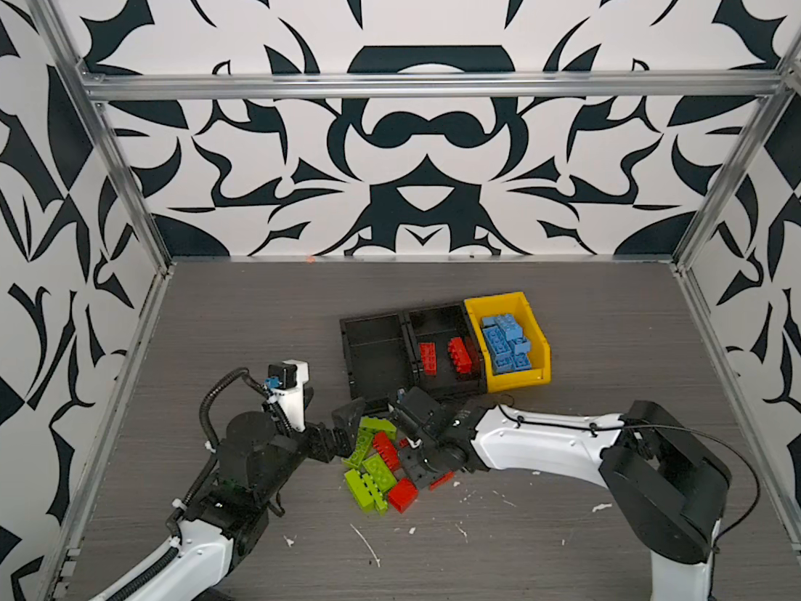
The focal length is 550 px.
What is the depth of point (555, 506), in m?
0.890
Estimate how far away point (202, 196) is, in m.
1.153
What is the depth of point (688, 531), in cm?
48.3
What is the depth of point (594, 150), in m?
1.081
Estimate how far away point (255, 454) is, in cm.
63.1
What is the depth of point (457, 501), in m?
0.897
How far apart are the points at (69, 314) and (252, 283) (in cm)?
39.3
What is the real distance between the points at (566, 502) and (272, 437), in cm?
51.4
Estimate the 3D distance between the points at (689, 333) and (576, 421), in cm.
70.5
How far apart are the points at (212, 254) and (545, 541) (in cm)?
92.0
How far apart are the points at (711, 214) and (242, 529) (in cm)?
110.8
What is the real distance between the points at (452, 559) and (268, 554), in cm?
28.4
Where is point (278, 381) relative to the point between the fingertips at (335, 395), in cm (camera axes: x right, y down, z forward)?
-6.0, -3.5, -12.1
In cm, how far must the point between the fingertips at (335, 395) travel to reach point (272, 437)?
20.1
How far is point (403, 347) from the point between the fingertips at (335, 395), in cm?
20.9
